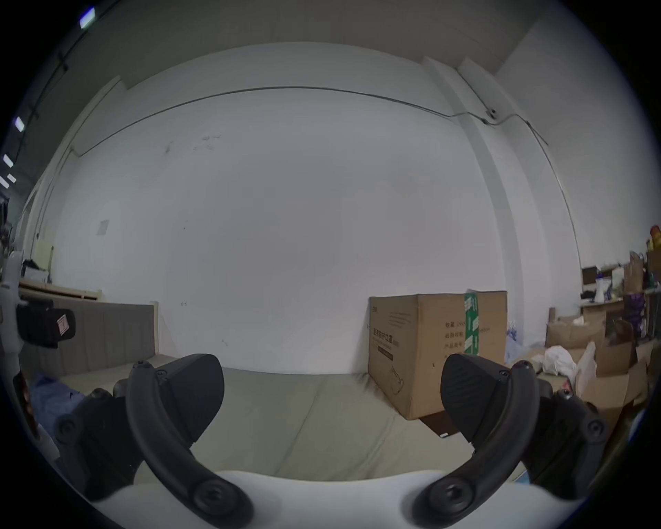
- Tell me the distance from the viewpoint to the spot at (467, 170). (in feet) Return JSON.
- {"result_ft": 5.2}
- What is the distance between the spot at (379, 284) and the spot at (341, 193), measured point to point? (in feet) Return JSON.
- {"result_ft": 2.3}
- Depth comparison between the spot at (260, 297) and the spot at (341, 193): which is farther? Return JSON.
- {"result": "spot at (341, 193)"}
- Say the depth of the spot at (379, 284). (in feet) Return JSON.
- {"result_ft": 4.1}
